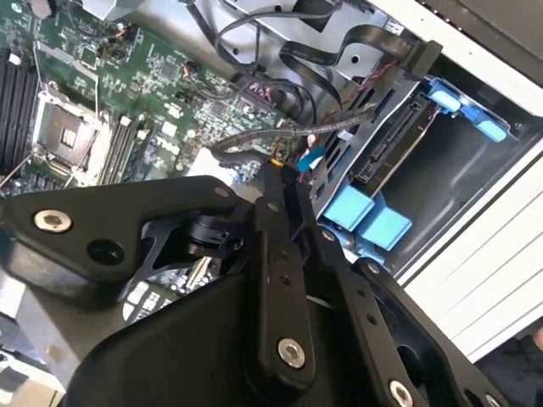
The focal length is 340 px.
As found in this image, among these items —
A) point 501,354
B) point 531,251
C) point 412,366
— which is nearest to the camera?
point 412,366

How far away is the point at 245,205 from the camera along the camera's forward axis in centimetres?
11.9

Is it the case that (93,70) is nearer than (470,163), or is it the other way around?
(470,163)

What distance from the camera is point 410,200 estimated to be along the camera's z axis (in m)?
0.26

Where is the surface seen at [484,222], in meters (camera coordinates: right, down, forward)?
(0.235, 0.022, 0.365)

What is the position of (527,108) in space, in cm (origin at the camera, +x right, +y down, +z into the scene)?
(12.5, -4.6, 16.1)

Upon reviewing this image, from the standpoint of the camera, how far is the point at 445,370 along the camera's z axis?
0.08 metres

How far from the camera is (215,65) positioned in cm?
32.3

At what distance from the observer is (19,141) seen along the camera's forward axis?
376 mm

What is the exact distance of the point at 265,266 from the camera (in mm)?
86

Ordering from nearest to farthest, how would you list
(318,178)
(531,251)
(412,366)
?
(412,366) → (318,178) → (531,251)

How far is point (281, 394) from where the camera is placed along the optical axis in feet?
0.20

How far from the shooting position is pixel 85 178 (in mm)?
387

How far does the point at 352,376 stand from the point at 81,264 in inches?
2.41

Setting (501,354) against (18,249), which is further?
(501,354)

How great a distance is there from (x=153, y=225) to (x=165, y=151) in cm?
28.8

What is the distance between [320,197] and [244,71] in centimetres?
14.9

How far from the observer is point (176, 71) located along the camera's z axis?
32.2 centimetres

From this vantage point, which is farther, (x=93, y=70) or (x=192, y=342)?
(x=93, y=70)

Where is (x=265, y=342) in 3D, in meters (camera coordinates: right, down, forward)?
(-0.001, 0.027, 0.065)

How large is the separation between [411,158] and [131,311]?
0.37 meters

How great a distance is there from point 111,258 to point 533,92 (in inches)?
7.58

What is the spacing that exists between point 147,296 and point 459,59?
0.42 meters
